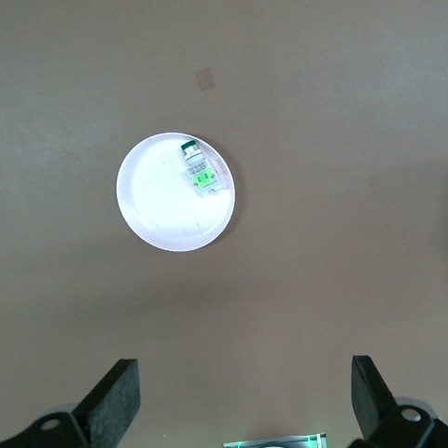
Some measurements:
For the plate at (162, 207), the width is 18.5cm.
